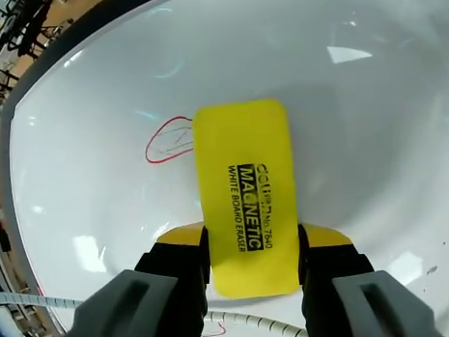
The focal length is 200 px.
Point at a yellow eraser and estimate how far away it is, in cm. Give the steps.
Pixel: (241, 139)
Edge pixels: (201, 205), (294, 194)
Span in pixels = sqrt((294 - 201)^2 + (205 - 194)^2) = 94 px
Real span ≈ 4.6 cm
Depth = focal length * real span / span in pixels = 200 * 4.6 / 94 = 9.8 cm
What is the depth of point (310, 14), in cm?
14.1
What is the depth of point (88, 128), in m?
0.142
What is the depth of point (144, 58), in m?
0.146
